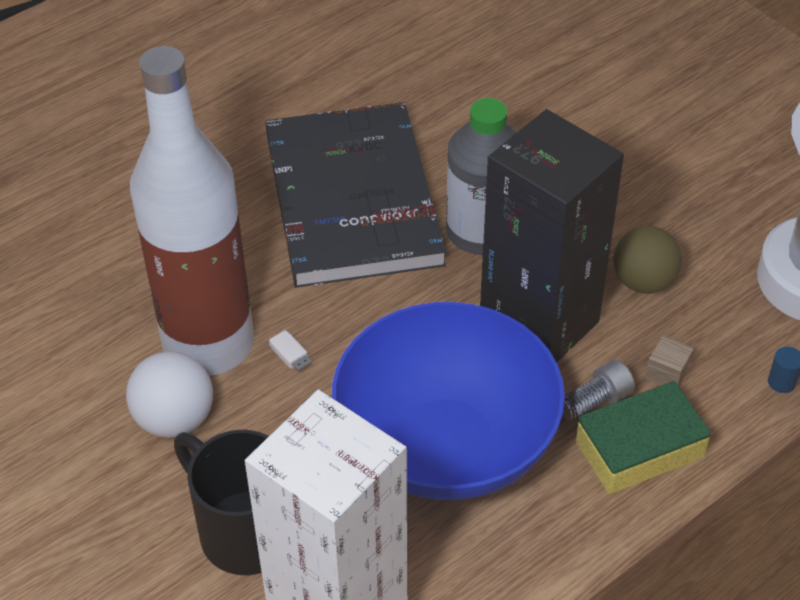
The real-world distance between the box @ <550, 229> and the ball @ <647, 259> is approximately 0.5 ft.
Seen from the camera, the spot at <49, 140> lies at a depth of 4.6 ft.
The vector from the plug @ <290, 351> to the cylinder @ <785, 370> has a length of 1.3 ft.
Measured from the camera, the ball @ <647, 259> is 4.1 ft away.
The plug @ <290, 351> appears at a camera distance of 4.0 ft.
